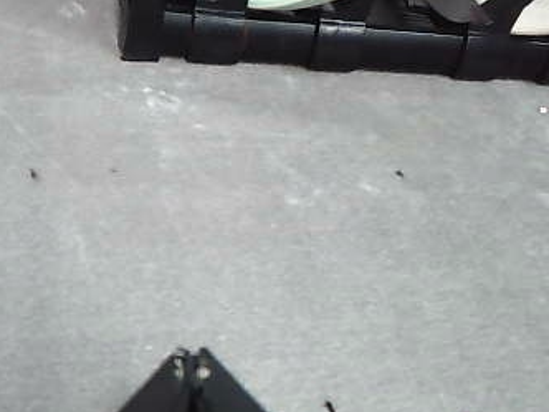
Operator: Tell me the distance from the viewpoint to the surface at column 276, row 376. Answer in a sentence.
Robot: The camera depth at the surface at column 276, row 376 is 0.221 m.
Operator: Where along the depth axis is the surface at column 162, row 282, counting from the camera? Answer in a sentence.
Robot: The distance from the camera to the surface at column 162, row 282 comes out to 0.233 m.
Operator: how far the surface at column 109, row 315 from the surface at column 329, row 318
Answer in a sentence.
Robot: The vector from the surface at column 109, row 315 to the surface at column 329, row 318 has a length of 0.071 m.
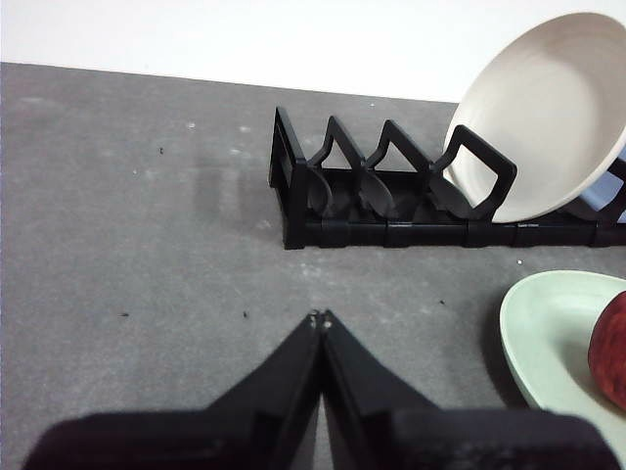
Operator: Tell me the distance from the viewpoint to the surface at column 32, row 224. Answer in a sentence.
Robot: The camera depth at the surface at column 32, row 224 is 0.331 m.
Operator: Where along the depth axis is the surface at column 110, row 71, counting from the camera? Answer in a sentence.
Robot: The distance from the camera to the surface at column 110, row 71 comes out to 0.653 m.
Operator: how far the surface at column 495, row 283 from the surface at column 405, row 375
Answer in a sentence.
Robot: The vector from the surface at column 495, row 283 to the surface at column 405, row 375 has a length of 0.137 m.
